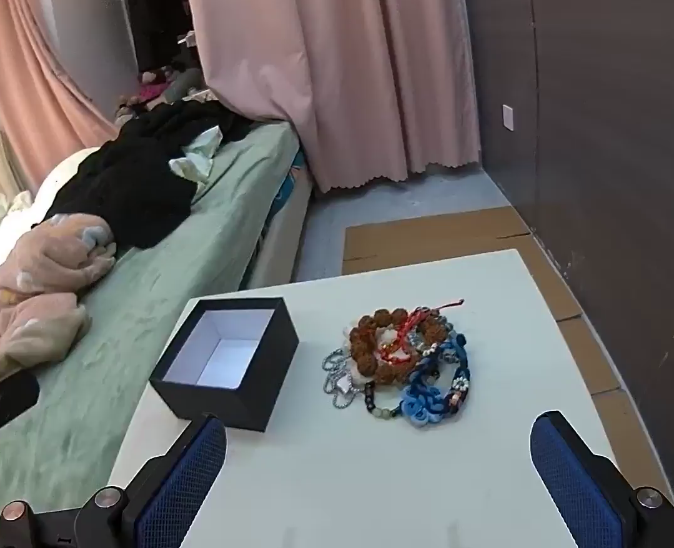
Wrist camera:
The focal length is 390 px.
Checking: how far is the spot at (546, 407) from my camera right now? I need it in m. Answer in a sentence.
Measured from the camera, the spot at (546, 407) is 0.249 metres away.
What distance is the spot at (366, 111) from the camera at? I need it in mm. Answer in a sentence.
The distance from the camera to the spot at (366, 111) is 1492 millimetres.
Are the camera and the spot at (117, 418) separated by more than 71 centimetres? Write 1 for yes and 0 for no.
0
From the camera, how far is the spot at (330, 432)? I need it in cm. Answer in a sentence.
Looking through the camera, the spot at (330, 432) is about 29.0 centimetres away.
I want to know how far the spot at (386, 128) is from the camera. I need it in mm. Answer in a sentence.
From the lens, the spot at (386, 128) is about 1519 millimetres away.
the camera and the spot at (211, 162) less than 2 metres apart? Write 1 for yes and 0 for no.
1
